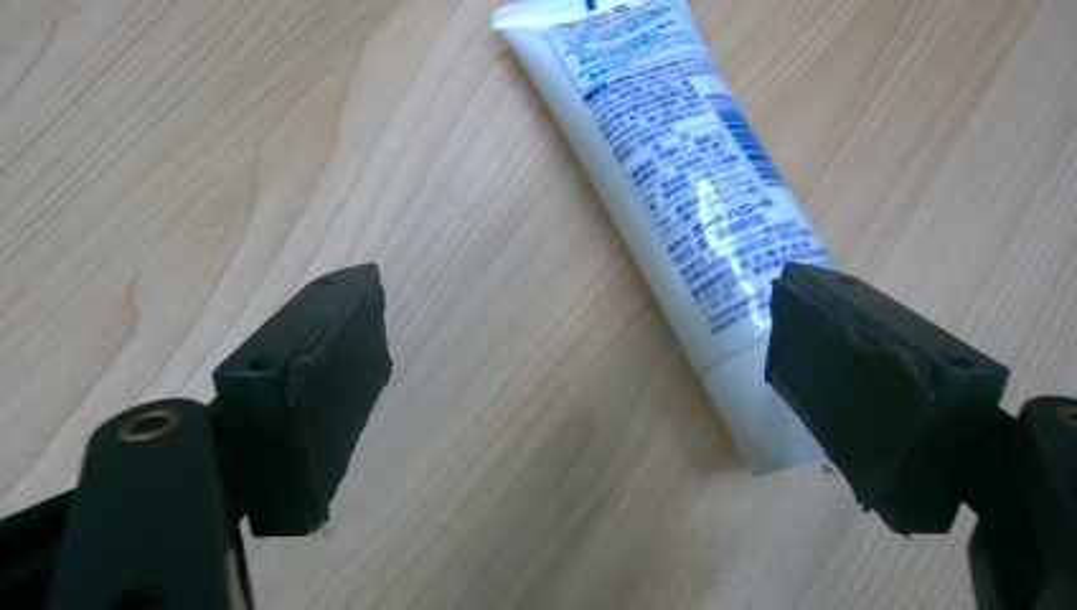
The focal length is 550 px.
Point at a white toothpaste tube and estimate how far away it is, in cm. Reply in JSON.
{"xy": [615, 57], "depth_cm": 15.2}
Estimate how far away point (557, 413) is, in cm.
15.0
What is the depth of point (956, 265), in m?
0.158
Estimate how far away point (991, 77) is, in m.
0.175
